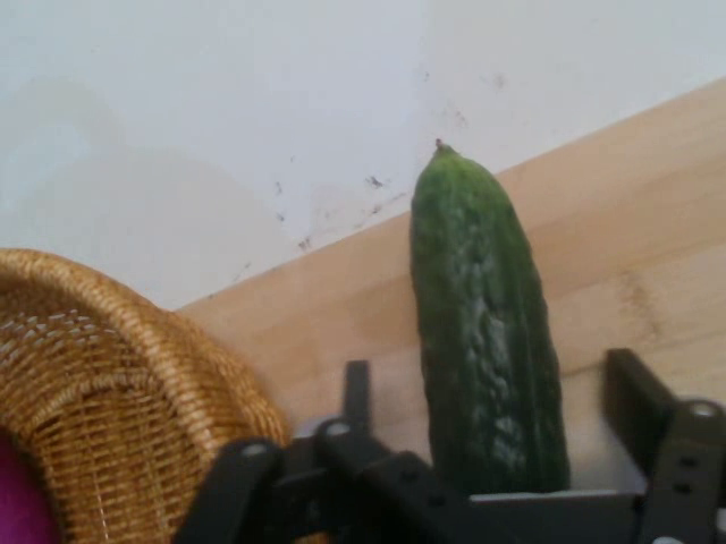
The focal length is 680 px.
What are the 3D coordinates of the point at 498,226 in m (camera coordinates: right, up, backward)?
(0.039, 0.013, -0.200)

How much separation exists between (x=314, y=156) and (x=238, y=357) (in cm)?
9.1

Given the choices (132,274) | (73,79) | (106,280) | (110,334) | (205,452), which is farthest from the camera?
(73,79)

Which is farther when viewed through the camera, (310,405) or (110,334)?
(110,334)

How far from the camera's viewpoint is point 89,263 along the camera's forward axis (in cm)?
34.7

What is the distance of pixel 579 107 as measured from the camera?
9.53 inches

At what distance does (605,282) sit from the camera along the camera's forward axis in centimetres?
22.2

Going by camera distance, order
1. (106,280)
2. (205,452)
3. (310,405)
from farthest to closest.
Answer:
(310,405) → (106,280) → (205,452)

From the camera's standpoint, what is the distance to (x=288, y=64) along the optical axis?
308mm

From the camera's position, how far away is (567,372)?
0.223 m

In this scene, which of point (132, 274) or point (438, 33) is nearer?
point (438, 33)

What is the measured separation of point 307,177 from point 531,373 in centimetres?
14.3

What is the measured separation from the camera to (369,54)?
0.288 m

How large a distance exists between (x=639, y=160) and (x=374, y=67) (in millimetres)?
116

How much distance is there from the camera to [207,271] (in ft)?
1.021

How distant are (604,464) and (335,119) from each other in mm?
170

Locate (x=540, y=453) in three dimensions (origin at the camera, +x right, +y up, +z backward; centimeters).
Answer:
(4.7, -4.9, -18.4)

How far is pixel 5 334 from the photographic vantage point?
29.9 cm

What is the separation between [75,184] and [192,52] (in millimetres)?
94

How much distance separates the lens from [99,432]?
0.991ft

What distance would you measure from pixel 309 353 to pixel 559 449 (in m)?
0.109

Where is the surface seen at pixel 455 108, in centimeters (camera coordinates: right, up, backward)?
(3.5, 6.3, -26.5)

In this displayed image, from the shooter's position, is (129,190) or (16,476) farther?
(129,190)
